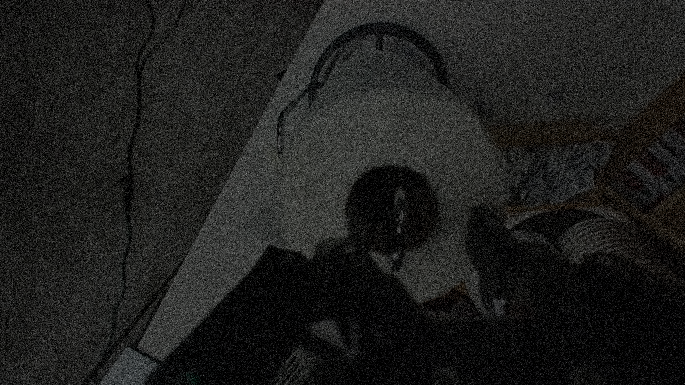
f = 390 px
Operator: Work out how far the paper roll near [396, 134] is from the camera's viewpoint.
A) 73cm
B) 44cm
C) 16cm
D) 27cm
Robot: C)
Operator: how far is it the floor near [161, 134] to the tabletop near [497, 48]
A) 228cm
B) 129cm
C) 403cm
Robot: B)
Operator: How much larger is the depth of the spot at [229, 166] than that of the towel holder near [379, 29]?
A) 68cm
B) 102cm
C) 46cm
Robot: B)
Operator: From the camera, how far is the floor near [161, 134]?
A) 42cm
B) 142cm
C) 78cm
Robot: B)
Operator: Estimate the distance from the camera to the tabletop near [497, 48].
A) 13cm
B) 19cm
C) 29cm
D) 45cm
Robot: D)
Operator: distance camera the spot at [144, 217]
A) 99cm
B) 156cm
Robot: B)
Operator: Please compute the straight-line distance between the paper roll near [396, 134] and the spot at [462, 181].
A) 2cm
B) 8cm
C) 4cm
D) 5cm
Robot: C)
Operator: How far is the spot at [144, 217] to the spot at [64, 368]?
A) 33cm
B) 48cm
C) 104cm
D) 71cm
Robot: C)
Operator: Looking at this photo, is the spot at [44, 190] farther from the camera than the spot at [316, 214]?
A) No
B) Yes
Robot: B)
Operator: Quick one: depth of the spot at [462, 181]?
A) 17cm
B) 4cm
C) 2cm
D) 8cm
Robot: A)
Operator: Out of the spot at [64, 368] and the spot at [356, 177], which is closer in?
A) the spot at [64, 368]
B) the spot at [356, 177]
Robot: B)
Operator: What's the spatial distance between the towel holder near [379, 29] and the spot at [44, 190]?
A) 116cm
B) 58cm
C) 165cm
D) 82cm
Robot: C)
